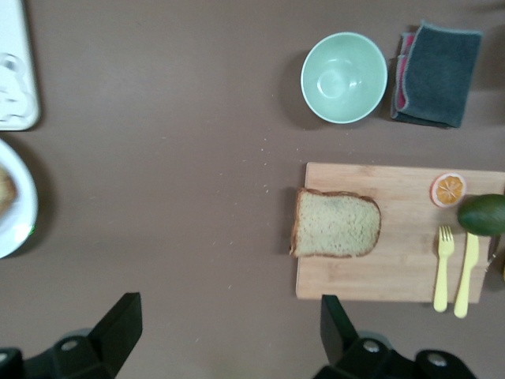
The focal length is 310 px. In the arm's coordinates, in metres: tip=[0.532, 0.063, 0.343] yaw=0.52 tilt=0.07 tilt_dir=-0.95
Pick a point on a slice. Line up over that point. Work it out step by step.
Slice: at (337, 224)
Spot straight below the gripper: (244, 188)
Gap right in the picture ≈ 0.150 m
Gap up in the picture ≈ -0.057 m
Picture right, in the arm's axes = (cos(yaw), sin(yaw)) = (cos(0.52), sin(0.52)) = (0.868, 0.497)
Picture up, in the arm's axes = (-sin(yaw), cos(yaw)) = (-0.497, 0.868)
Move = gap right × picture right + gap up × picture up = 0.150 × (0.868, 0.497) + (-0.057) × (-0.497, 0.868) = (0.159, 0.025) m
Target = tip + move = (0.532, 0.063) + (0.159, 0.025) = (0.691, 0.088) m
Distance to move = √(0.159² + 0.025²) = 0.161 m
Already lined up (within 0.02 m)? 0.161 ≥ 0.02, so no
